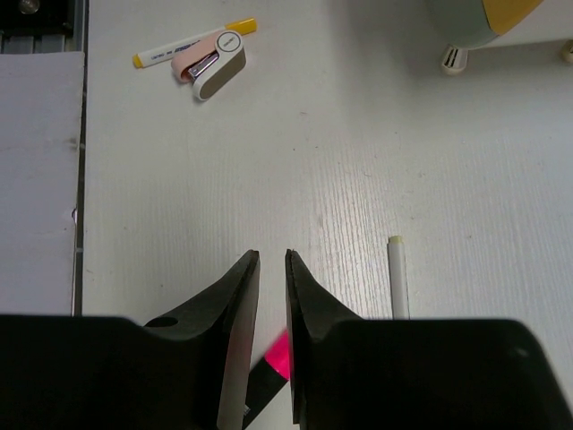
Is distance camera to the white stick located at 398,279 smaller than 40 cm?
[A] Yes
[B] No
[A]

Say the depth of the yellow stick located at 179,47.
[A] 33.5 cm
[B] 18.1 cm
[A]

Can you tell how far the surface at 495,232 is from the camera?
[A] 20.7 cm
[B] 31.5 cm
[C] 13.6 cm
[B]

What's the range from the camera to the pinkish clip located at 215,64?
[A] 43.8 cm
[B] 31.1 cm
[B]

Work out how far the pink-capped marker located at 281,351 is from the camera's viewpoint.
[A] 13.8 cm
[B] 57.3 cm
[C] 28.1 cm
[C]

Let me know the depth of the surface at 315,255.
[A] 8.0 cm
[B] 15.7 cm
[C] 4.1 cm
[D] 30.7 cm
[D]

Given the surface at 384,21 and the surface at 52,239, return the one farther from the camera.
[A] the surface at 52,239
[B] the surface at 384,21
[B]

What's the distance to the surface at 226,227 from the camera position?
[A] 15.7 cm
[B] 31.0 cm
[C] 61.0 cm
[B]

